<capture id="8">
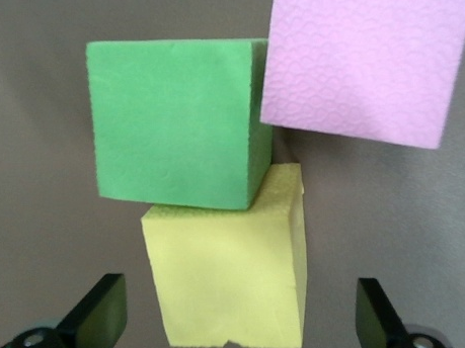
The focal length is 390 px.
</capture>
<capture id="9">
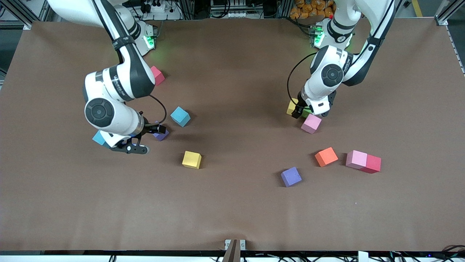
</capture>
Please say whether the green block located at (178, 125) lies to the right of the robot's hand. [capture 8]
No
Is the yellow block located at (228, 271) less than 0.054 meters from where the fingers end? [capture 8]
Yes
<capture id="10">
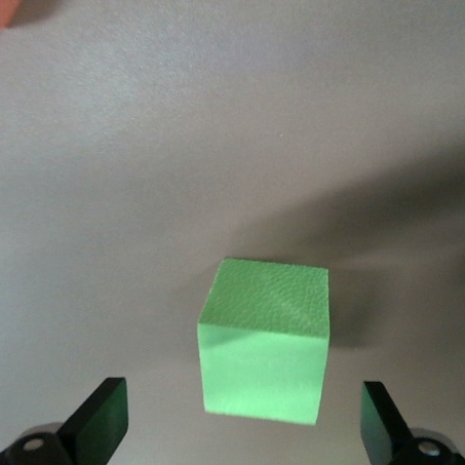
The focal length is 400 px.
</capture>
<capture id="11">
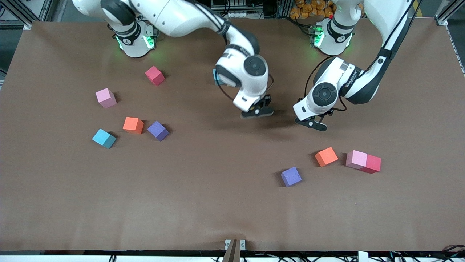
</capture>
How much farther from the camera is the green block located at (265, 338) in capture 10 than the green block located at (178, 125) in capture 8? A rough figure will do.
0.04 meters
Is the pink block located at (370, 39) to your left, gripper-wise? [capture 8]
No
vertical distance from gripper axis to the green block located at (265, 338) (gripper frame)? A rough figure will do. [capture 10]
Up by 0.02 meters
